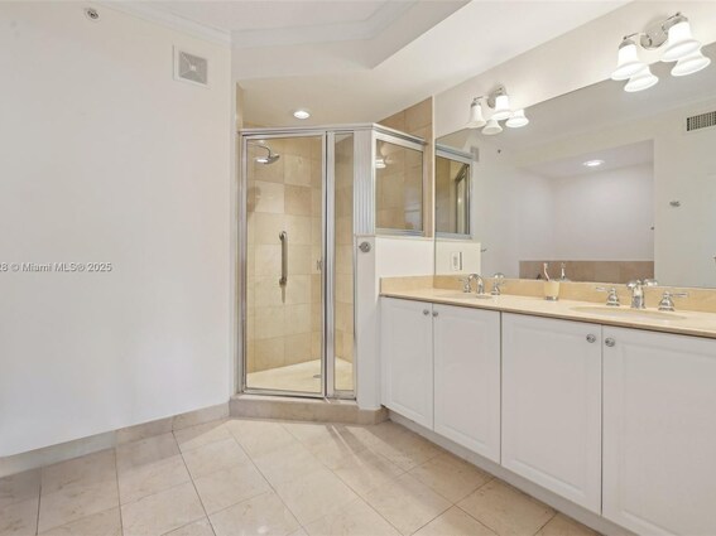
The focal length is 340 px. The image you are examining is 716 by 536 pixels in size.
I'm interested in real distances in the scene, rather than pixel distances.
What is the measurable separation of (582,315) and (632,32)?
1.47 m

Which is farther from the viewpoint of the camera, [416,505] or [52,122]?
[52,122]

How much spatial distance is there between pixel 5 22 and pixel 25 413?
200cm

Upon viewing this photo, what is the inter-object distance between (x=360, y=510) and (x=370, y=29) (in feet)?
8.92

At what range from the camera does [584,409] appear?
1.34m

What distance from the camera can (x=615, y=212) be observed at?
182 centimetres

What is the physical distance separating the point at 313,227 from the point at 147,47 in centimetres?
154

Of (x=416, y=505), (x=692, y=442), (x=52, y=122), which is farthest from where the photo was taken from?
(x=52, y=122)

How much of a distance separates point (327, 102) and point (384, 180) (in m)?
0.85

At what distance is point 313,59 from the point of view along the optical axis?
233cm

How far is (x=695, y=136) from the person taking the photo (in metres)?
1.56

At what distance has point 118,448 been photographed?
1.97m

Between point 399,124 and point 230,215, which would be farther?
point 399,124

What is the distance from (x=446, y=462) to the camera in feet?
6.14

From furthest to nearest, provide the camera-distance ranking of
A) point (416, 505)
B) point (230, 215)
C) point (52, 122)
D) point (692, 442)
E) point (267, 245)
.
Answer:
point (267, 245) > point (230, 215) > point (52, 122) > point (416, 505) > point (692, 442)

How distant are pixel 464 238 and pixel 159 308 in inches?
83.6

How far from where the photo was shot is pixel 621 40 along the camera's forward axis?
1.72 metres

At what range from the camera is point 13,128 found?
1720 millimetres

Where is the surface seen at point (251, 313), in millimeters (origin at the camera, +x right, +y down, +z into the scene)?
(-840, 359, 2692)

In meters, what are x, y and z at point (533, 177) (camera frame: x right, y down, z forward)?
(1.09, -0.57, 2.15)

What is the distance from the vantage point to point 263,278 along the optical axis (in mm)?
2861

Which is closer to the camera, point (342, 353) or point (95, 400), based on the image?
point (95, 400)

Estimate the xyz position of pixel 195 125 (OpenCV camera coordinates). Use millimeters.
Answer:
(-1073, -939, 2236)
